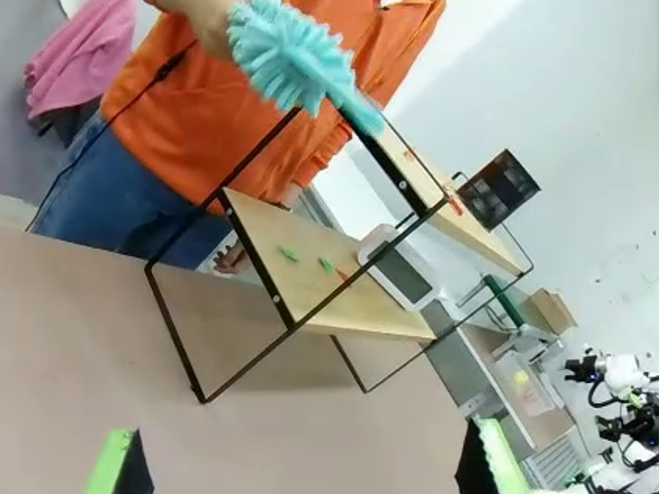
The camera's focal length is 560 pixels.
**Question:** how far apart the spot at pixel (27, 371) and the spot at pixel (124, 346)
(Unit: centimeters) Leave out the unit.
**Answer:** 13.4

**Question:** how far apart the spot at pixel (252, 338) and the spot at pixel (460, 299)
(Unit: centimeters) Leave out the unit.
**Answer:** 187.4

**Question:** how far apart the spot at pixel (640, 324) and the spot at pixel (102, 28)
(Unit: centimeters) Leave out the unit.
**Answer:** 365.3

